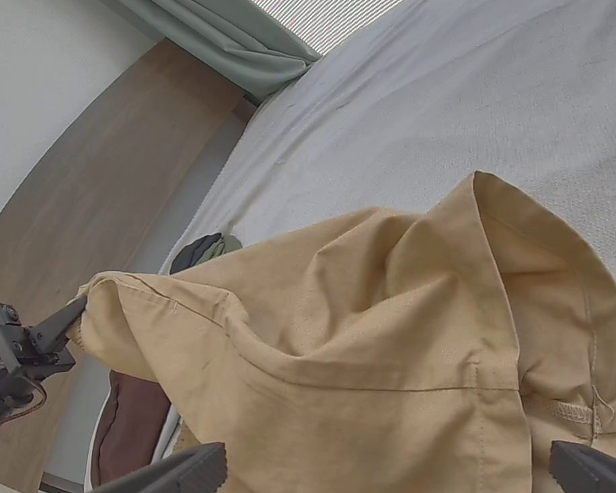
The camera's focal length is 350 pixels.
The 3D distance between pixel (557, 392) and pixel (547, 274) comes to 2.2 inches.
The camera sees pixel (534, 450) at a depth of 4.0 inches.
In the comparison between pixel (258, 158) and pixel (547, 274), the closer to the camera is pixel (547, 274).
